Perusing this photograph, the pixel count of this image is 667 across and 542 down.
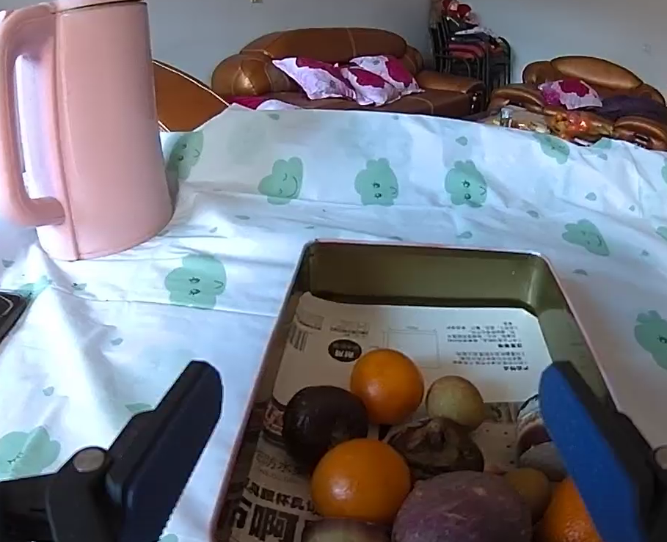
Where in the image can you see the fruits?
(414, 460)

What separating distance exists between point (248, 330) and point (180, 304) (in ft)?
0.179

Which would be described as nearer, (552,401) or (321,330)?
(552,401)

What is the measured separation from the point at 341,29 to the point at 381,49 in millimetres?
409

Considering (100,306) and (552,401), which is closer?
(552,401)

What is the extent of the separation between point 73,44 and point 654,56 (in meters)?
4.558

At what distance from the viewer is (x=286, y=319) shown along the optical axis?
22.3 cm

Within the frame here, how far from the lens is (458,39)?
3744 mm

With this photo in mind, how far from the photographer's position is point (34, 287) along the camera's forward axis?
296 millimetres

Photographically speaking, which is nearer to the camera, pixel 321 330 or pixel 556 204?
pixel 321 330

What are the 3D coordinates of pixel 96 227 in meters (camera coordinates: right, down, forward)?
(-0.198, -0.033, 0.336)

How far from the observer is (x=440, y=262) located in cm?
27.0

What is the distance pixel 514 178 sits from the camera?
0.446 metres

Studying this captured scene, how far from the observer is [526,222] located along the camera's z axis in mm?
400

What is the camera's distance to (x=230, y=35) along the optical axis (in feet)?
8.387

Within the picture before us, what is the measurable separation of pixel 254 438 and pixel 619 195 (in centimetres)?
46.2

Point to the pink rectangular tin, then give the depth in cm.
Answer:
[428,262], 27.2 cm

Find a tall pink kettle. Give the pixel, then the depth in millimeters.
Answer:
[80, 122], 296 millimeters

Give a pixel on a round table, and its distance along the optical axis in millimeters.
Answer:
(465, 185), 441 millimeters

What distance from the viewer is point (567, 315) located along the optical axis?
0.694 ft

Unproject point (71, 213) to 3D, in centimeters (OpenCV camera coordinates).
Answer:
(-21.7, -4.4, 32.2)
